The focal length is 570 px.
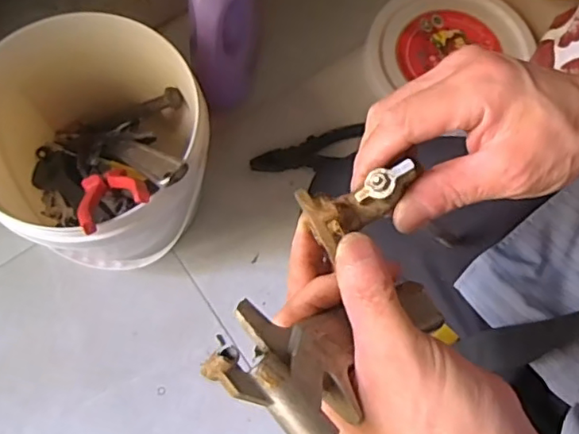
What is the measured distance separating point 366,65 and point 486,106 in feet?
1.760

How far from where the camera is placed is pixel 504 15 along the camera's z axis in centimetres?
79.8

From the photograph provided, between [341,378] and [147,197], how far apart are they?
0.272 m

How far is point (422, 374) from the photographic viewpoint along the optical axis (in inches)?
9.94

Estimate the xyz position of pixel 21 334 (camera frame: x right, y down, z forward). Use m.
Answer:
(-0.317, 0.139, 0.671)

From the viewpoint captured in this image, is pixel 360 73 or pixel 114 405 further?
pixel 360 73

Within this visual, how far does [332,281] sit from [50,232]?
1.044ft

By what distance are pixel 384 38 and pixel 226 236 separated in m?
0.352

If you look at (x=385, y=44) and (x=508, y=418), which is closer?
(x=508, y=418)

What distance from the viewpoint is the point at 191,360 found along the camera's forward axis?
2.236ft

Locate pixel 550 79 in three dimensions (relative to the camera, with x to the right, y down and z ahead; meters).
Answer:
(0.125, -0.066, 0.278)

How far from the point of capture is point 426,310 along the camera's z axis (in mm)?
323

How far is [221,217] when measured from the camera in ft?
2.335

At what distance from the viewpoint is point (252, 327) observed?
26.0 centimetres

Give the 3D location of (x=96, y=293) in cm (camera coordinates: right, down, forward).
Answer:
(-23.6, 9.4, 69.6)

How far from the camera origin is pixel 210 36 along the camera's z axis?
624 mm

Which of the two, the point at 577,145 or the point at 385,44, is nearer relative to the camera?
the point at 577,145

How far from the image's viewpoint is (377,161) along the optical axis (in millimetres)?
285

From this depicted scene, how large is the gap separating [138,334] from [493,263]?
426 millimetres

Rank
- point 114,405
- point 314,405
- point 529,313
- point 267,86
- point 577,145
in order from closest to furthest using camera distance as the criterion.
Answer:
point 314,405
point 577,145
point 529,313
point 114,405
point 267,86

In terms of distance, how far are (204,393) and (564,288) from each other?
411mm

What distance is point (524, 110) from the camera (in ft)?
0.877

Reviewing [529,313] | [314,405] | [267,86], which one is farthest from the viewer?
[267,86]
